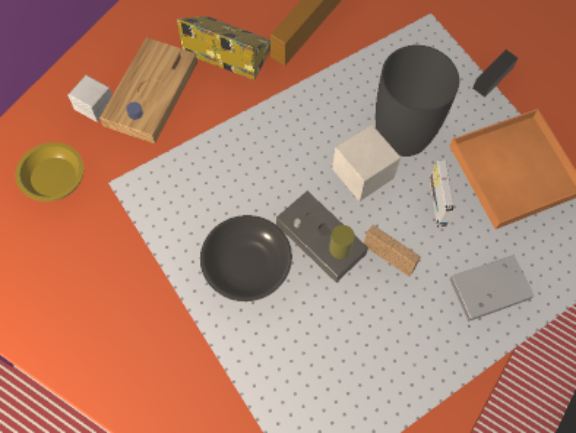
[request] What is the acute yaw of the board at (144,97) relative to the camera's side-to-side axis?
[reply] ~70°.
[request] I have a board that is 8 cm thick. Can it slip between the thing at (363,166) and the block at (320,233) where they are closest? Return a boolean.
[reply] False
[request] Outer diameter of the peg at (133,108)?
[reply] ~2 cm.
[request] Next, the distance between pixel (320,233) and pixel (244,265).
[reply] ~9 cm.
